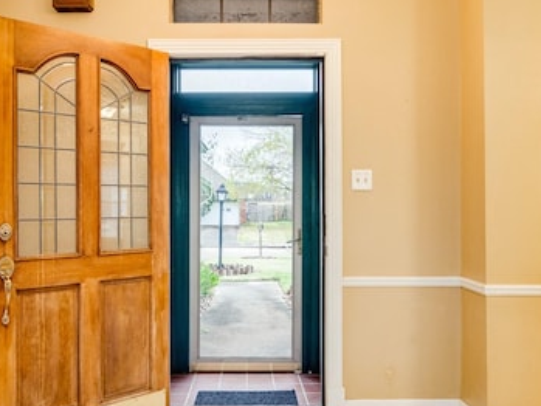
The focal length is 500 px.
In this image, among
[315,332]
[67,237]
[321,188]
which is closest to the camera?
[67,237]

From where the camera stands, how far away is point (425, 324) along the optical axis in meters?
3.03

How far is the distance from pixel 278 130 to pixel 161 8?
4.46 feet

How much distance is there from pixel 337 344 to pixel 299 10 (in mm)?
2056

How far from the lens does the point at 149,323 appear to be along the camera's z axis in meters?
2.84

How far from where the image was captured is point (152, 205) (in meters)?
2.88

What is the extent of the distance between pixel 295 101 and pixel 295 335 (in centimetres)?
182

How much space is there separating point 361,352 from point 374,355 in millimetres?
77

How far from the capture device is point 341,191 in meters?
3.00

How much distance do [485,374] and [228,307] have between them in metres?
1.99

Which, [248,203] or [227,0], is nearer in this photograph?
[227,0]

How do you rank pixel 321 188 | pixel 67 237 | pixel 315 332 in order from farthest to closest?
pixel 315 332 > pixel 321 188 > pixel 67 237

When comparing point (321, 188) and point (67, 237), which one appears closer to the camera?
point (67, 237)

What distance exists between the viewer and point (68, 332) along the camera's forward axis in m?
2.54

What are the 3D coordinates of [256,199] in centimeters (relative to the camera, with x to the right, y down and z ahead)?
(-12, -3, 401)

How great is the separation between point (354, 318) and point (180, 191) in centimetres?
167

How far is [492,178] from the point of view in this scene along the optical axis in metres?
2.73

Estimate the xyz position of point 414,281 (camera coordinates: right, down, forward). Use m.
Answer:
(0.86, 0.47, 3.02)

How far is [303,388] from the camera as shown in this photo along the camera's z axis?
3530 millimetres

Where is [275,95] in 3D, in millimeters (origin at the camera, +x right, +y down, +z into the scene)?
(32, -827, 3856)

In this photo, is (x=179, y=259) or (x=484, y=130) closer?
(x=484, y=130)

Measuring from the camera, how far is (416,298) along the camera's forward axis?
3.03m

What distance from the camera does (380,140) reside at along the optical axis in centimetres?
303
